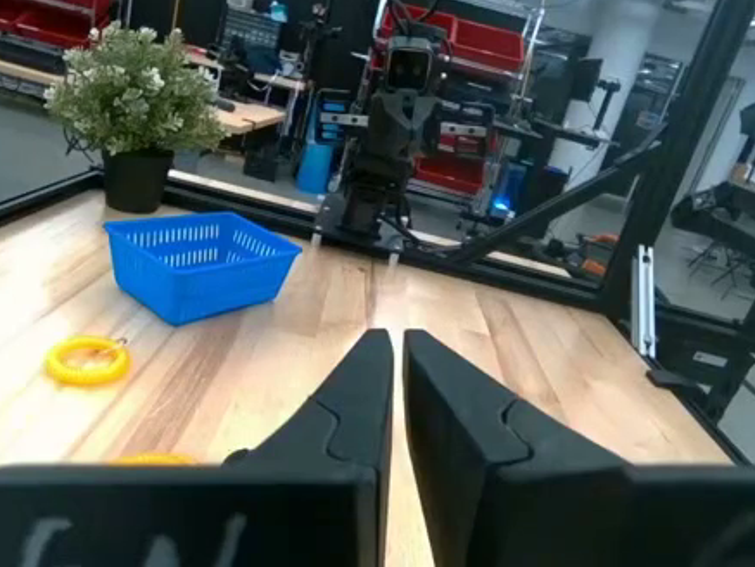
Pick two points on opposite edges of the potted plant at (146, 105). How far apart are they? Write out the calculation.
Actual size ≈ 16.0 cm
Endpoints: (84, 144), (201, 72)
Apparent size = √((201 − 84)² + (144 − 72)²) = 137 px
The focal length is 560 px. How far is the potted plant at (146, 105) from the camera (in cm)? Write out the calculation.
Distance from the camera = focal length × actual size / apparent size = 560 × 16.0 / 137 = 65.4 cm
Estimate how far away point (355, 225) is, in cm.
76.6
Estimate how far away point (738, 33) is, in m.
0.65
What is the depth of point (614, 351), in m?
0.66
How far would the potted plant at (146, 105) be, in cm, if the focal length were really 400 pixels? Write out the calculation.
Distance from the camera = focal length × actual size / apparent size = 400 × 16.0 / 137 = 46.7 cm
